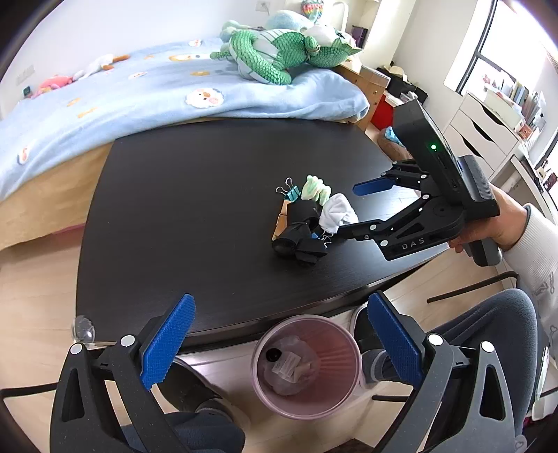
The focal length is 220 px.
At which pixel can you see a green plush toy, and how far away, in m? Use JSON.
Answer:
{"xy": [279, 52], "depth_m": 0.401}

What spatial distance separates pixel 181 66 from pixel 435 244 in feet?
3.094

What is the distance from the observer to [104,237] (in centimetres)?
20.9

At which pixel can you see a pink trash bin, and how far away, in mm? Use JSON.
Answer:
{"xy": [343, 352], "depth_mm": 393}

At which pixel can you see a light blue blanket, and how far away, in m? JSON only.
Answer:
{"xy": [139, 97], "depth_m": 0.344}

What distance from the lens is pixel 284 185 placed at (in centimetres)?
31.1

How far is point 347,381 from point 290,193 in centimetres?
37.4

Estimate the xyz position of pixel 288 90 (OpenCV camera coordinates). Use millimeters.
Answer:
(16, -350, 429)

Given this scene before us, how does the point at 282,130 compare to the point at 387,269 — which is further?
the point at 282,130

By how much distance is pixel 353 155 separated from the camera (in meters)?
0.400

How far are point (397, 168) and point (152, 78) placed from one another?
0.770m

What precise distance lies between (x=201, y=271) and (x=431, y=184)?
0.256 m

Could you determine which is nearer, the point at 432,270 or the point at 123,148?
the point at 123,148

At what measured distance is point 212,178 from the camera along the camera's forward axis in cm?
29.5

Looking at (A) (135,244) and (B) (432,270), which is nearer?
(A) (135,244)

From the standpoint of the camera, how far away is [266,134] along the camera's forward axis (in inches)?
15.12

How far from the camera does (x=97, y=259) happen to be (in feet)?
0.632

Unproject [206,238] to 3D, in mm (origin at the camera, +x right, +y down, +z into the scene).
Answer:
(-87, 3, 241)

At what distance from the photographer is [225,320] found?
0.196m

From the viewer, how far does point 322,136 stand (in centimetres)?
42.0

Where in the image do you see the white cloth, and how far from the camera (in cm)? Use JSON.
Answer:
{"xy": [336, 212], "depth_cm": 23.6}
